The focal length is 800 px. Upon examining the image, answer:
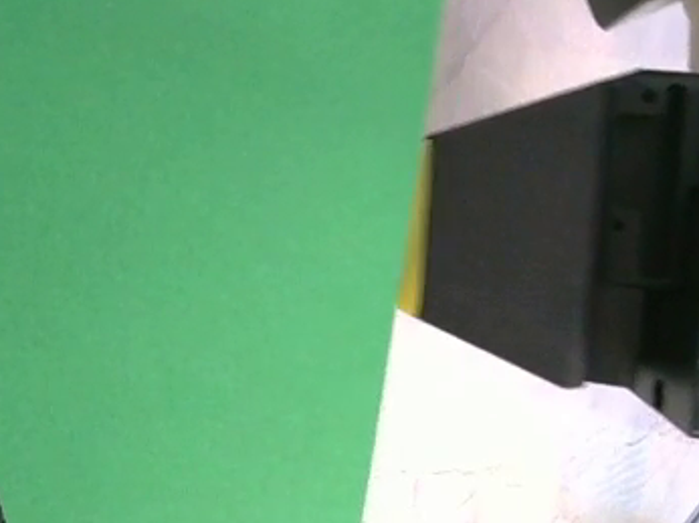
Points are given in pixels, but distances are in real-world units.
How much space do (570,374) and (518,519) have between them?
22.4 centimetres

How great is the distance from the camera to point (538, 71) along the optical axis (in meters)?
0.291

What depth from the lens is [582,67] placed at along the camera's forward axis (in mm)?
321

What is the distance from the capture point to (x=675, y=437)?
0.547 m

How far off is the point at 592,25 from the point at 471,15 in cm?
9.7

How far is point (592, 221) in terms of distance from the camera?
148mm

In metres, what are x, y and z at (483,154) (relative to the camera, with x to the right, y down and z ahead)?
(0.026, -0.021, 0.155)

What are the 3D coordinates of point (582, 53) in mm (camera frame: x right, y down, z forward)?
(95, -85, 319)

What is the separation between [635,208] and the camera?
5.98 inches

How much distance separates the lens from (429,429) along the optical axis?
0.277 m

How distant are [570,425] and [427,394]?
0.143 meters

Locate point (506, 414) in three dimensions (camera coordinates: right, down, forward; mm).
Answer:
(63, 62, 324)

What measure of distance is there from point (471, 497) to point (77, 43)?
0.779 feet

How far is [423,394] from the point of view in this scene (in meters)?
0.269

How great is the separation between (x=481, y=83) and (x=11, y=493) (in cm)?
18.6

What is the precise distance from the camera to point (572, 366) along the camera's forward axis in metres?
0.151

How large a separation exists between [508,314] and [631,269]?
0.025 metres

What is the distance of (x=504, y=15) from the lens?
26.3 centimetres
